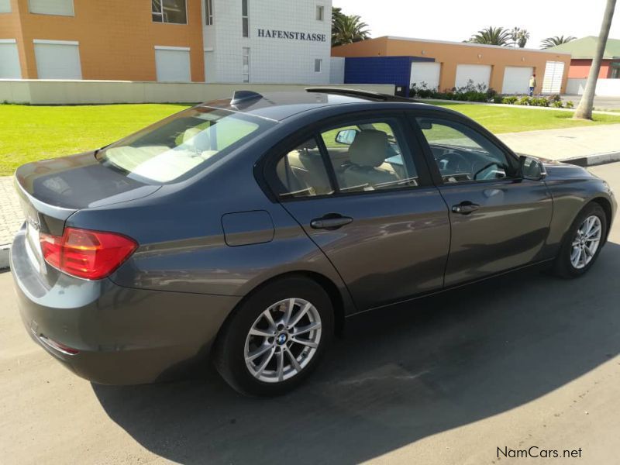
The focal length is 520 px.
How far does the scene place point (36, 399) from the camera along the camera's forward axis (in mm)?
2916

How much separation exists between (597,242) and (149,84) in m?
21.7

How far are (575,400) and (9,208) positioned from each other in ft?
20.2

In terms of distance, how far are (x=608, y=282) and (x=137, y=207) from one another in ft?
13.8

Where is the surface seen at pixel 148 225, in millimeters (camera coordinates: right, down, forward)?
(-744, -34, 2375)

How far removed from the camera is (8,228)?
546cm

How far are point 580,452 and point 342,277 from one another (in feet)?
4.92

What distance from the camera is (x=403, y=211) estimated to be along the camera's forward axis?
125 inches

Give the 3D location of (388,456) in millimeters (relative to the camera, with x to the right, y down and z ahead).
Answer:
(388, 1107, 2547)

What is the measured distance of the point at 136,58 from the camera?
29.8 meters

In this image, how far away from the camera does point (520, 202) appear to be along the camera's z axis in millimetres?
3822

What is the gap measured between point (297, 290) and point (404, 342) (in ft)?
3.91

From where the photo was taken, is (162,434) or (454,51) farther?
(454,51)

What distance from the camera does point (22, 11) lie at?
2638 centimetres

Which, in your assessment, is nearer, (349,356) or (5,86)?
(349,356)

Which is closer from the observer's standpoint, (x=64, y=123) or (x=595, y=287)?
(x=595, y=287)

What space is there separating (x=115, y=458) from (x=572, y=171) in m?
4.05

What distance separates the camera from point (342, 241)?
2896 mm

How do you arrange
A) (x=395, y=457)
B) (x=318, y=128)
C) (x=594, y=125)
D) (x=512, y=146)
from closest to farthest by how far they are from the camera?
(x=395, y=457) → (x=318, y=128) → (x=512, y=146) → (x=594, y=125)

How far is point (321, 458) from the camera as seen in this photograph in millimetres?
2521

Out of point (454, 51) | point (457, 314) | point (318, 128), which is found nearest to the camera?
point (318, 128)

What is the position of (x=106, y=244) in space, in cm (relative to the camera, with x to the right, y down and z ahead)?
(-91, 5, 230)

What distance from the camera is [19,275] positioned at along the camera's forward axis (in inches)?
108
